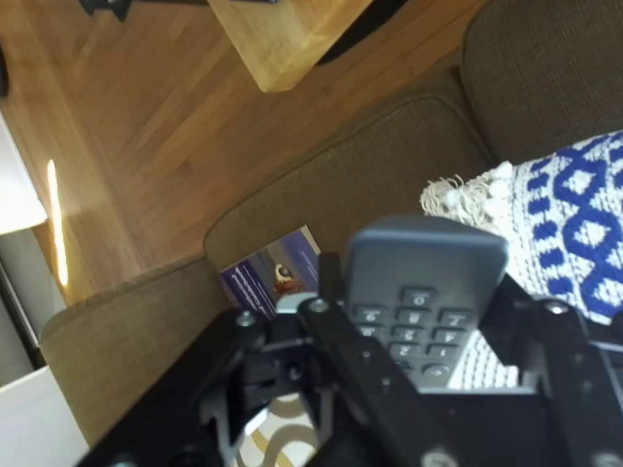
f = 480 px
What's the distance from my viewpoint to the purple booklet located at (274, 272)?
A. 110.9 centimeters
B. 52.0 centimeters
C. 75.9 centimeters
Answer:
C. 75.9 centimeters
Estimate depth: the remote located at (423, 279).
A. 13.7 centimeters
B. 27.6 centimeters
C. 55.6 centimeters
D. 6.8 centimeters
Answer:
A. 13.7 centimeters
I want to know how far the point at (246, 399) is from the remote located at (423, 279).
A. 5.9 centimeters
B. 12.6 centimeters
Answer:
A. 5.9 centimeters
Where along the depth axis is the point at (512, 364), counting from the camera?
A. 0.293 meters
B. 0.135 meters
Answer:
B. 0.135 meters
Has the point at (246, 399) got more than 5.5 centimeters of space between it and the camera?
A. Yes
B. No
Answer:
A. Yes
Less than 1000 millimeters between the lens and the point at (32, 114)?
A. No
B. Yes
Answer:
A. No
